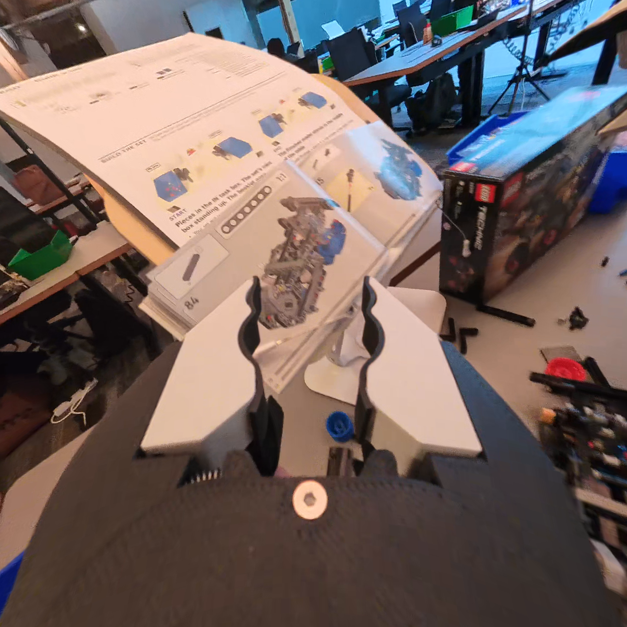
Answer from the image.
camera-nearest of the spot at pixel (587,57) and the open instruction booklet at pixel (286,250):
The open instruction booklet at pixel (286,250)
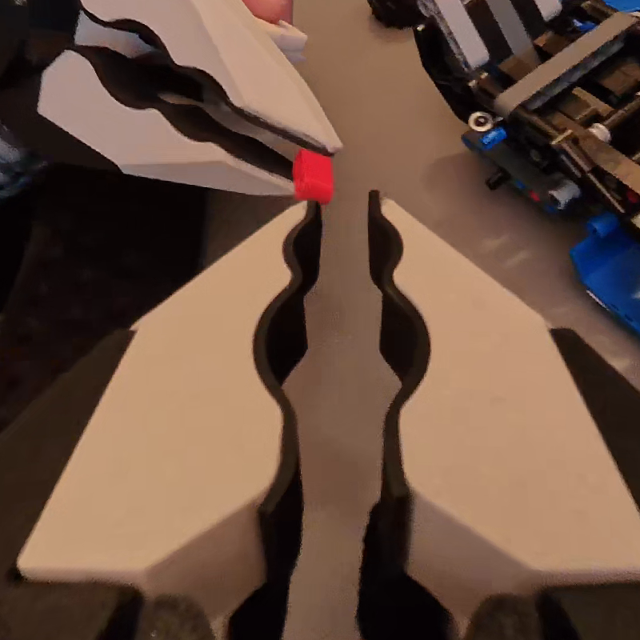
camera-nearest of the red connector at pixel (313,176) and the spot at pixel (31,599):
The spot at pixel (31,599)
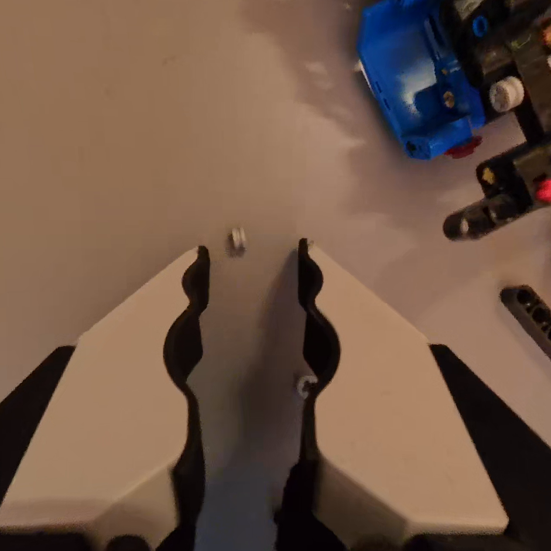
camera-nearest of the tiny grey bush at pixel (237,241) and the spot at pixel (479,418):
The spot at pixel (479,418)
